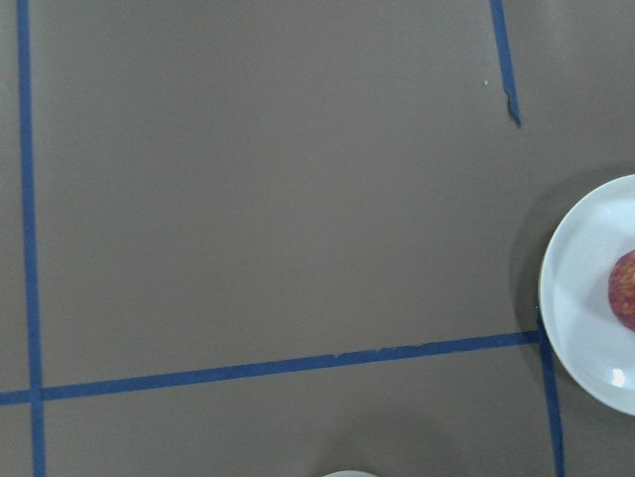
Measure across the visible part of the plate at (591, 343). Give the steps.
Physical span: about 15.1 cm
Edges: (586, 195), (586, 391)
Span in pixels = 391 - 195 = 196 px
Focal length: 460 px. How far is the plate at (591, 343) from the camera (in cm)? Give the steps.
Depth = focal length * physical span / span in pixels = 460 * 15.1 / 196 = 35.4 cm
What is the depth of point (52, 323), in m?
0.364
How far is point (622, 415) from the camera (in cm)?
36.6
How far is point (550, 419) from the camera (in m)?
0.364
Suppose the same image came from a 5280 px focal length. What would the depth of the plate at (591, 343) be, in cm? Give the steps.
Depth = focal length * physical span / span in pixels = 5280 * 15.1 / 196 = 406.8 cm
